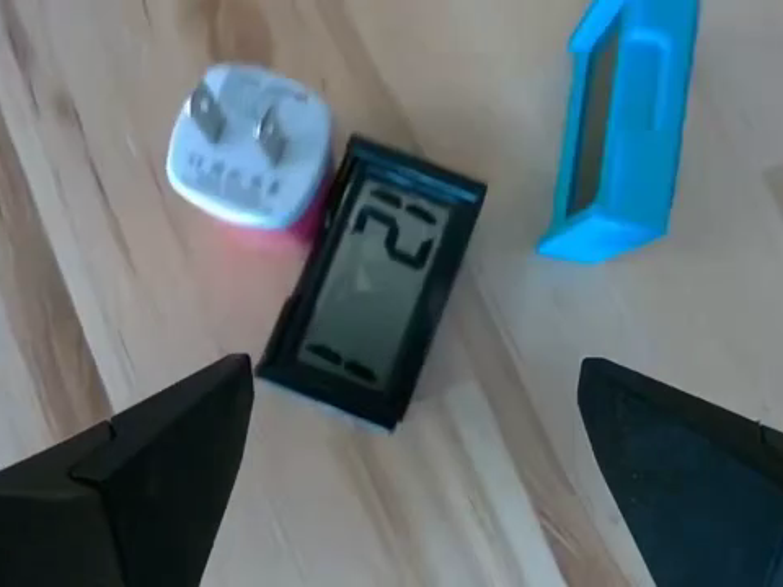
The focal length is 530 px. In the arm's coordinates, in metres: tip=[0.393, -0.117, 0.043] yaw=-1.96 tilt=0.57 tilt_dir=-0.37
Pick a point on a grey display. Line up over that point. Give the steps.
Grey display: pixel (382, 261)
Going straight down, the gripper lands at: (418, 392)
Gap right in the image ≈ -0.008 m
Gap up in the image ≈ 0.030 m
Image right, in the arm's axes = (cos(yaw), sin(yaw)) = (cos(-1.96), sin(-1.96)) = (-0.379, -0.925)
Image up, in the arm's axes = (-sin(yaw), cos(yaw)) = (0.925, -0.379)
Move = gap right × image right + gap up × image up = -0.008 × (-0.379, -0.925) + 0.030 × (0.925, -0.379) = (0.031, -0.004) m
New position = tip + move = (0.393, -0.117) + (0.031, -0.004) = (0.424, -0.121) m
Length of the move = √(0.031² + (-0.004)²) = 0.031 m
Lined up already (within 0.02 m)? 0.031 ≥ 0.02, so no
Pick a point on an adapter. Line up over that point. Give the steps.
Adapter: pixel (248, 152)
Going straight down, the gripper lands at: (418, 392)
Gap right in the image ≈ -0.035 m
Gap up in the image ≈ 0.045 m
Image right, in the arm's axes = (cos(yaw), sin(yaw)) = (cos(-1.96), sin(-1.96)) = (-0.379, -0.925)
Image up, in the arm's axes = (-sin(yaw), cos(yaw)) = (0.925, -0.379)
Move = gap right × image right + gap up × image up = -0.035 × (-0.379, -0.925) + 0.045 × (0.925, -0.379) = (0.055, 0.015) m
New position = tip + move = (0.393, -0.117) + (0.055, 0.015) = (0.448, -0.102) m
Length of the move = √(0.055² + 0.015²) = 0.057 m
Lined up already (within 0.02 m)? 0.057 ≥ 0.02, so no
